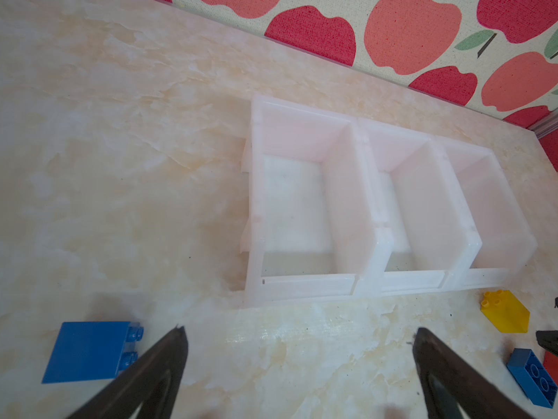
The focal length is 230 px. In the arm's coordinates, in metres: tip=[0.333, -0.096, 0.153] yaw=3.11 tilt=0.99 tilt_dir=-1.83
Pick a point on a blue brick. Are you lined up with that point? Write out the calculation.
Blue brick: pixel (535, 381)
Spot straight below the gripper: (246, 338)
Error right in the picture ~ 0.358 m
Error up in the picture ~ -0.047 m
Picture right, in the arm's axes = (cos(yaw), sin(yaw)) = (cos(3.11), sin(3.11)) = (-1.000, 0.032)
Picture up, in the arm's axes = (-sin(yaw), cos(yaw)) = (-0.032, -1.000)
Move = error right * picture right + error up * picture up = 0.358 * (-1.000, 0.032) + (-0.047) * (-0.032, -1.000) = (-0.356, 0.058) m
Target = tip + move = (0.333, -0.096) + (-0.356, 0.058) = (-0.023, -0.038) m
Length of the move = sqrt((-0.356)**2 + 0.058**2) = 0.361 m
Lined up (within 0.02 m)? 0.361 >= 0.02, so no
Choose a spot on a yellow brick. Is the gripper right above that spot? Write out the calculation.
Yellow brick: pixel (503, 309)
Spot straight below the gripper: (246, 338)
Error right in the picture ~ 0.333 m
Error up in the picture ~ 0.031 m
Picture right, in the arm's axes = (cos(yaw), sin(yaw)) = (cos(3.11), sin(3.11)) = (-1.000, 0.032)
Picture up, in the arm's axes = (-sin(yaw), cos(yaw)) = (-0.032, -1.000)
Move = error right * picture right + error up * picture up = 0.333 * (-1.000, 0.032) + 0.031 * (-0.032, -1.000) = (-0.334, -0.020) m
Target = tip + move = (0.333, -0.096) + (-0.334, -0.020) = (-0.001, -0.116) m
Length of the move = sqrt((-0.334)**2 + (-0.020)**2) = 0.335 m
Lined up (within 0.02 m)? 0.335 >= 0.02, so no
